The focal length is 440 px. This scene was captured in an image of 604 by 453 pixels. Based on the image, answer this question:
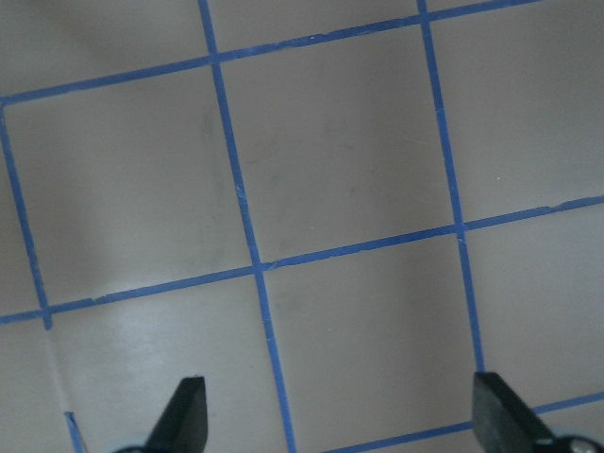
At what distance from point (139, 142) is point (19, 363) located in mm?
291

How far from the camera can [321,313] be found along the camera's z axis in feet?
1.67

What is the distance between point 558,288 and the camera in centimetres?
51.9

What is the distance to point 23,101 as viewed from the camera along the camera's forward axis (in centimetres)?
47.6

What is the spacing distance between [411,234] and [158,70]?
1.111 ft

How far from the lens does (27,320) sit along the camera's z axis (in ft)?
1.62

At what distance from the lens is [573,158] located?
508mm

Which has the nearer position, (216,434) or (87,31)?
(87,31)

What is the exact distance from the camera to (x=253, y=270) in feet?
1.65

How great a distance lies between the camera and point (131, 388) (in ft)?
1.66

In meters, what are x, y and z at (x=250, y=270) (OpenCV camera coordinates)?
(-0.066, 0.054, 0.502)

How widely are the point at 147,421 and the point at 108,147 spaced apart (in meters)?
0.32

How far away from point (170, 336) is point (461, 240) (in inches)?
14.00

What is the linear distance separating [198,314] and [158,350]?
0.06 meters

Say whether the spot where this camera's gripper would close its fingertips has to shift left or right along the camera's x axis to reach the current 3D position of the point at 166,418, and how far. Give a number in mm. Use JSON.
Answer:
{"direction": "left", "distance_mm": 49}

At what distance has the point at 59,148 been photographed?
0.48 m

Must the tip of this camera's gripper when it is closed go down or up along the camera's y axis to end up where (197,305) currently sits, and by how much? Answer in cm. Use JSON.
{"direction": "down", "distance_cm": 3.4}

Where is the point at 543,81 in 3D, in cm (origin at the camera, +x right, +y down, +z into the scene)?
(27.0, -16.3, 49.8)

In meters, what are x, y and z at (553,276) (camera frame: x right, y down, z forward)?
(0.292, 0.062, 0.518)

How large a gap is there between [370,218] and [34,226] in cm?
37.9

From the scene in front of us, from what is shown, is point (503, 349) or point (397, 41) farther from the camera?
point (503, 349)

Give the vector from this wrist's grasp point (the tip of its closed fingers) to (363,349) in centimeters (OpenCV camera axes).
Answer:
(5.5, 8.9, 35.6)

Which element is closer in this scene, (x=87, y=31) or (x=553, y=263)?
(x=87, y=31)

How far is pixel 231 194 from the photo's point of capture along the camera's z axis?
0.49 m

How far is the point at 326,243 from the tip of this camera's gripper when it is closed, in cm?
34.6
